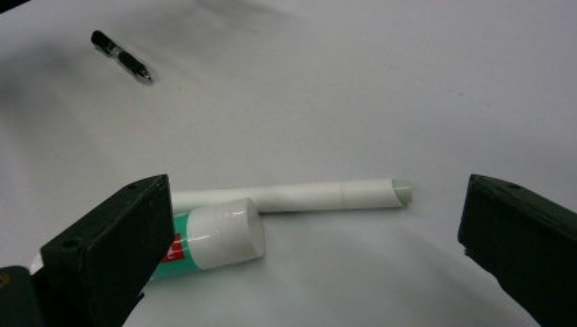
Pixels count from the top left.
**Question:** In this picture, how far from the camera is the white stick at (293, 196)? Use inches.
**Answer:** 5.5in

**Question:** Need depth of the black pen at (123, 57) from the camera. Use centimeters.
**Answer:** 25.6cm

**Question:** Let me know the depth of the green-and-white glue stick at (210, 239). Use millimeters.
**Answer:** 116mm

